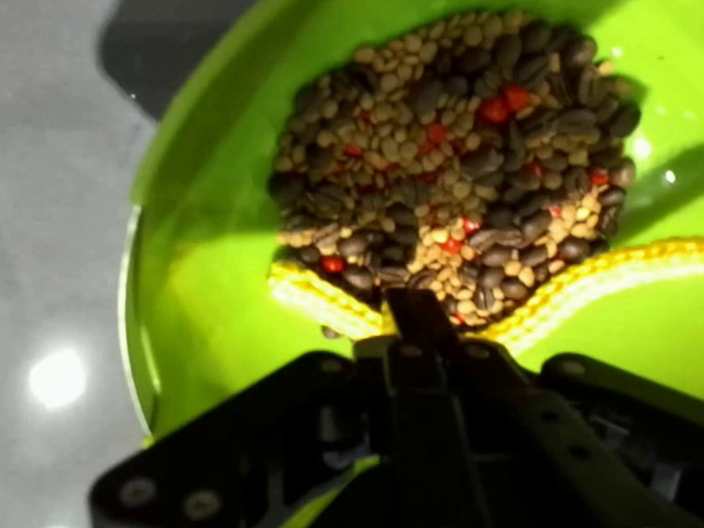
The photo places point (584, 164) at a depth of 18.8 cm.
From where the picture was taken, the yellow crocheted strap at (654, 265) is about 18.9 cm away.
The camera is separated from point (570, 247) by 19.8 cm.
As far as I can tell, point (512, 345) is 20.3 cm from the camera.
